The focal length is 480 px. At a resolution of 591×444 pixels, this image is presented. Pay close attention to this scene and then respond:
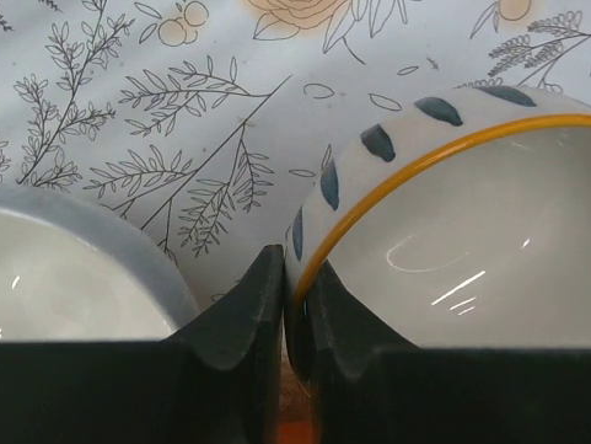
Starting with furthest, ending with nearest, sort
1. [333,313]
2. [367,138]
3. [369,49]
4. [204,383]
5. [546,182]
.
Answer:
[369,49]
[546,182]
[367,138]
[333,313]
[204,383]

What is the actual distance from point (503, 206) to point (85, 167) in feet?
0.49

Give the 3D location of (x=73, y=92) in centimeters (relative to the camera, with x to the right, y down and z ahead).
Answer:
(-7.9, -4.6, 16.9)

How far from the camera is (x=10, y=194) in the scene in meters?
0.12

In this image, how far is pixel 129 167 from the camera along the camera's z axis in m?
0.18

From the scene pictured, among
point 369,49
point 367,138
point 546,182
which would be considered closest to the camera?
point 367,138

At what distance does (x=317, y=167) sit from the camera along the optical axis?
0.18 metres

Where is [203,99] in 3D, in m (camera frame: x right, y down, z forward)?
(-0.033, -0.044, 0.171)

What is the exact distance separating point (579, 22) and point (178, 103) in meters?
0.15

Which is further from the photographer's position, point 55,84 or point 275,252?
point 55,84

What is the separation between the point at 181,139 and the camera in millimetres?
175

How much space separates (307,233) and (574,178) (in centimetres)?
8.4

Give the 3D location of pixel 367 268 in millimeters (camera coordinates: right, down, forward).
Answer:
(26, 16, 171)

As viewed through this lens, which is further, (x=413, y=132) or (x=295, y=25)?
(x=295, y=25)

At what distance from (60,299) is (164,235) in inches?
1.81

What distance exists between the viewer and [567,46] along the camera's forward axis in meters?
0.17

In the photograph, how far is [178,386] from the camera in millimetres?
40

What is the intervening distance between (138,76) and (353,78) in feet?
0.25

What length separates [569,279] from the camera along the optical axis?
0.15 metres

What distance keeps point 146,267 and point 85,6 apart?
96 millimetres

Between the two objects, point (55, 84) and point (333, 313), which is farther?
point (55, 84)

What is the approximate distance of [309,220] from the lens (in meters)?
0.12

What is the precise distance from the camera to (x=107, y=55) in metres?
0.17
